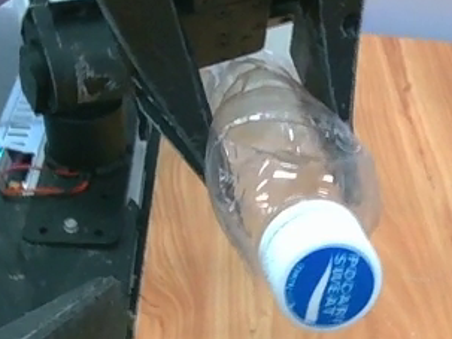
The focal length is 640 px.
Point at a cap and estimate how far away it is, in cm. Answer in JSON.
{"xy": [318, 259], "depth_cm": 16.4}
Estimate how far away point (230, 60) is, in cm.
27.1
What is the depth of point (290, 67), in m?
0.28
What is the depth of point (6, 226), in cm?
48.1
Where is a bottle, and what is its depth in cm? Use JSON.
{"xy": [291, 176], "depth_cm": 19.8}
